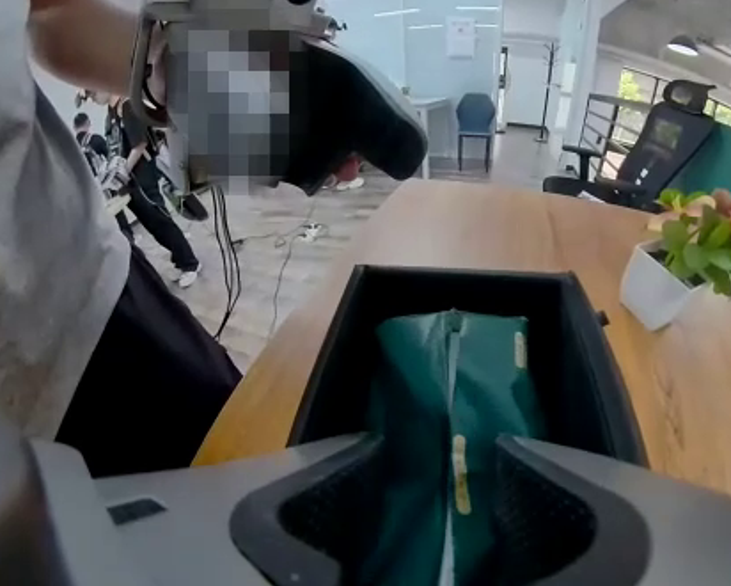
Compared with the point at <300, 380>, is the point at <412, 166> farther from the camera? Reply YES or NO.
Answer: NO
From this vantage point, how far off is the dark green tissue pack at <451, 372>? Give it in inches. Roughly is fine.
Answer: 4
What's the distance between the dark green tissue pack at <451, 372> and the point at <254, 224>? Give it in inches. Roughly is fine.
Answer: 105
Which lies at the greater depth: the point at <524, 93> or the point at <254, 224>?
Answer: point at <524, 93>
Tell me how far into the scene the point at <263, 340> sits, measured from the camera. Give it in inches. Roughly is fine.
Answer: 55
Work out how far the point at <492, 277> is from the camera's viewpoint. Give it in inches. Roughly is fine.
Answer: 5
